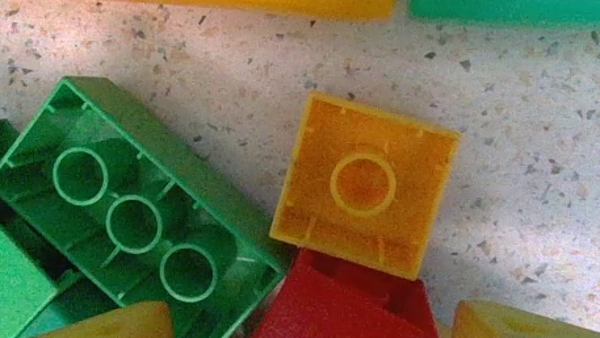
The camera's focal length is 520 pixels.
**If the box drawn around the orange square lego at (366, 186) is expanded until it covers the green lego at (133, 217) too, which vertical edge of the box stays where it was, the left or right one?**
Right.

**With pixel x increasing to the right, is the image centre's x minus the green lego at (133, 217)'s x-coordinate positive or negative?**
Positive.

